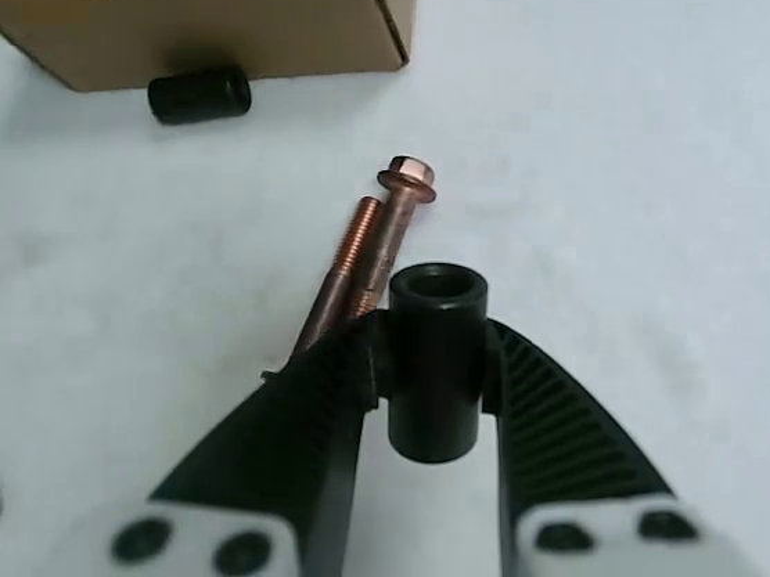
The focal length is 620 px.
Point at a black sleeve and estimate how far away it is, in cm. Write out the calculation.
Location: (438, 327)
Edges: (436, 462), (440, 263)
Size in the image = sqrt((440 - 436)^2 + (462 - 263)^2) = 199 px
True size: about 4.3 cm
Distance = focal length * true size / size in the image = 620 * 4.3 / 199 = 13.4 cm
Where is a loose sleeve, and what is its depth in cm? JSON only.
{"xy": [201, 96], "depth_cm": 23.8}
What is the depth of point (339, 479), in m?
0.096
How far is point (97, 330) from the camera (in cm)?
22.3
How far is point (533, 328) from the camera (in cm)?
19.1
